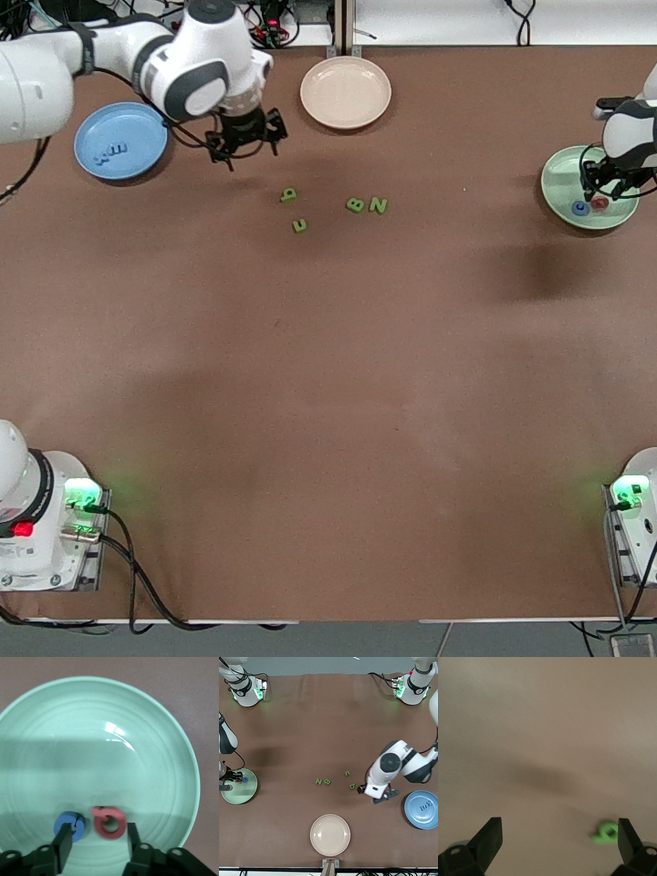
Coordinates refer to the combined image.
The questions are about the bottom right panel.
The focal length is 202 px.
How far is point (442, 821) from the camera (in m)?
0.24
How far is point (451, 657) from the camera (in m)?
0.21
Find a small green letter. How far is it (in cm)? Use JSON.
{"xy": [606, 833], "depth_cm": 23.4}
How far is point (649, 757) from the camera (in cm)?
22.6
